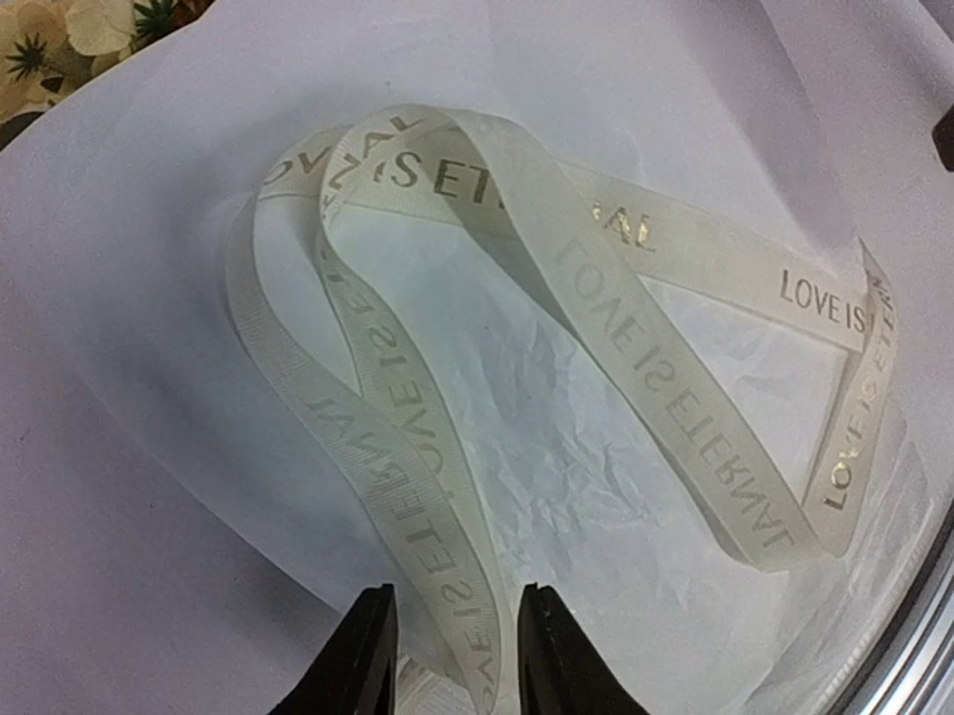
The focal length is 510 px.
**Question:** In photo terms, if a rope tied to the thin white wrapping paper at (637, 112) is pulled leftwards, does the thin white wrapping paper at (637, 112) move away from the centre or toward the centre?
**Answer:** Toward the centre

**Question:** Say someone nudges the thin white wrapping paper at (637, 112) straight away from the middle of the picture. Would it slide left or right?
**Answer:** Right

